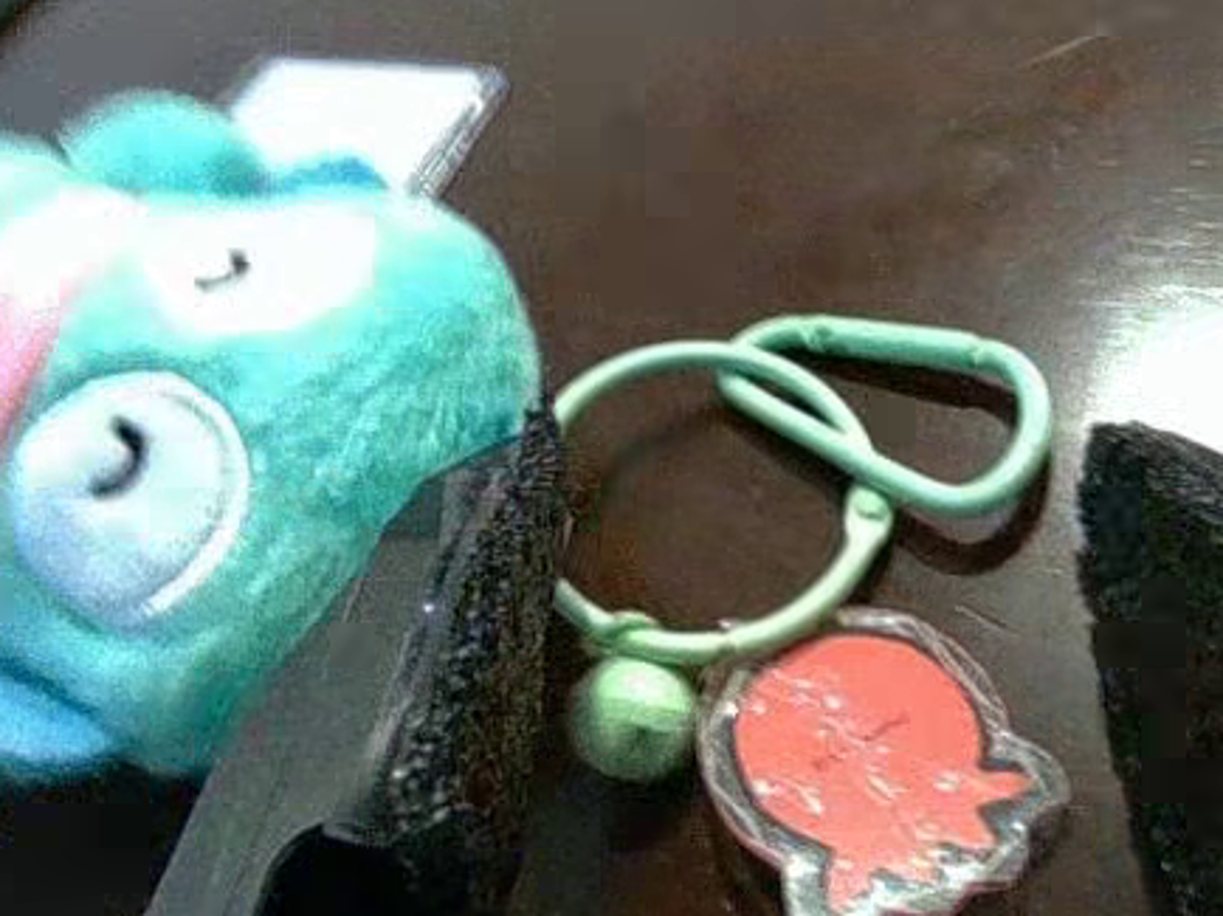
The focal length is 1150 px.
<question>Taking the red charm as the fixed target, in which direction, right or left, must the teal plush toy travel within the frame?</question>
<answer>right</answer>
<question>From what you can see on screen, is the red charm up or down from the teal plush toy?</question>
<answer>down</answer>
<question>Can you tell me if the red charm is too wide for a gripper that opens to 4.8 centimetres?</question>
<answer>nope</answer>
